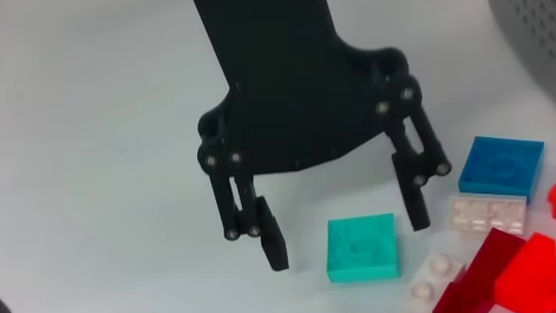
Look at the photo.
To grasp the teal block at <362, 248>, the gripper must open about 0.03 metres.
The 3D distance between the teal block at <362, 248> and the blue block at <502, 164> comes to 0.08 metres.
